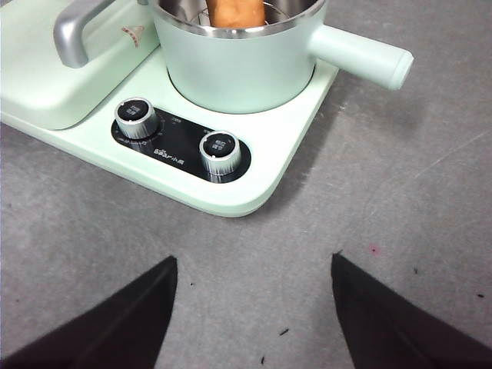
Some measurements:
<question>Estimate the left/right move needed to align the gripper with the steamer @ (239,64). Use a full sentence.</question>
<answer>The TCP must translate sideways to align with the steamer @ (239,64), by 0.4 in to the left.</answer>
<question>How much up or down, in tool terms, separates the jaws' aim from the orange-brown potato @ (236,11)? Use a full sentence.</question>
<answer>In the wrist camera image, the vertical offset of the orange-brown potato @ (236,11) from the gripper's pointing line is 4.0 in up.</answer>
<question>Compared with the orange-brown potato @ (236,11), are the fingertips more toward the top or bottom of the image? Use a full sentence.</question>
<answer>The fingertips are nearer the bottom of the image than the orange-brown potato @ (236,11).</answer>
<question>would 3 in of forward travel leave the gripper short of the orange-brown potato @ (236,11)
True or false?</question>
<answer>True.</answer>
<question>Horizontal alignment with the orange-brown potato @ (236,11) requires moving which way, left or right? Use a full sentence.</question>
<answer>Compared with the jaws, the orange-brown potato @ (236,11) is off to the left.</answer>
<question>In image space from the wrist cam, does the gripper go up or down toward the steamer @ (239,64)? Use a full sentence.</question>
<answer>To point right at the steamer @ (239,64), the image-frame shift for the gripper is up.</answer>
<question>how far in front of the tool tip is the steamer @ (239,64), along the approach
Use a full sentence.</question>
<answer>Moving straight along its axis, the tool tip reaches the level of the steamer @ (239,64) after 7.5 in.</answer>
